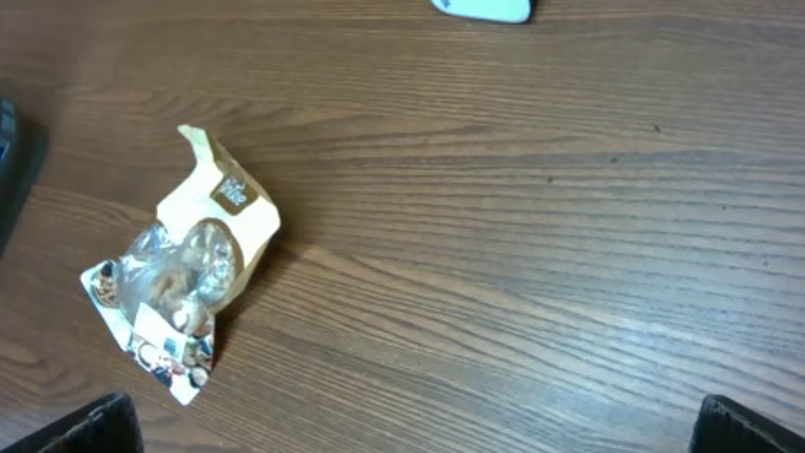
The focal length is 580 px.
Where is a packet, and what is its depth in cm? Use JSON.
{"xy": [160, 291], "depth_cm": 46.5}
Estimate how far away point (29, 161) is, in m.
0.627
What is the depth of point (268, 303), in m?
0.472
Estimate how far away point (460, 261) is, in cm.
42.0
